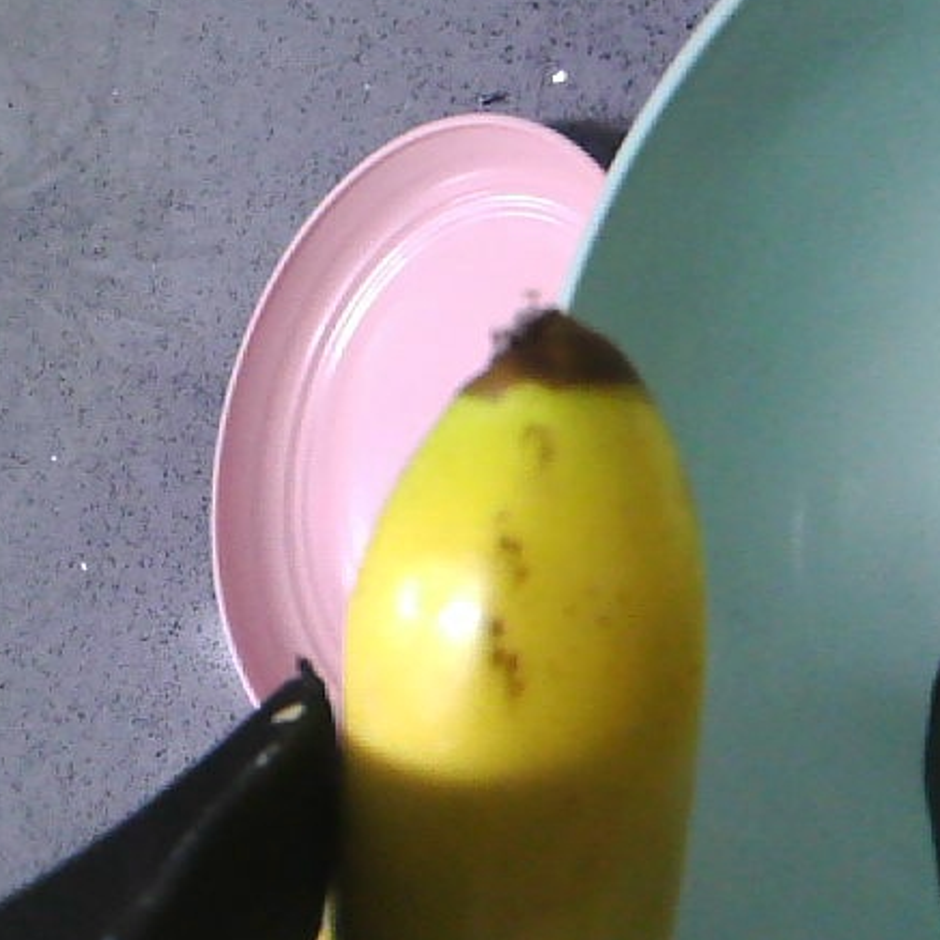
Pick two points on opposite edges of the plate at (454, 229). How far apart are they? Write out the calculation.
Real size ~ 19.0 cm
Edges: (226, 627), (508, 117)
Size in the image = sqrt((508 - 226)**2 + (627 - 117)**2) = 583 px
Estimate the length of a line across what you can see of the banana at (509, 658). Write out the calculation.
Real size ~ 3.4 cm
Edges: (347, 643), (702, 678)
Size in the image = sqrt((702 - 347)**2 + (678 - 643)**2) = 357 px
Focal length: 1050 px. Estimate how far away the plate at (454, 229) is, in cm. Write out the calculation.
Distance from the camera = focal length * real size / size in the image = 1050 * 19.0 / 583 = 34.2 cm
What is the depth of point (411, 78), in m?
0.39
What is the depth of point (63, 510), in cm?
50.6
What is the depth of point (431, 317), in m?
0.35
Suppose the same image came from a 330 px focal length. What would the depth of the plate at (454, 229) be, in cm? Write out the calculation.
Distance from the camera = focal length * real size / size in the image = 330 * 19.0 / 583 = 10.8 cm
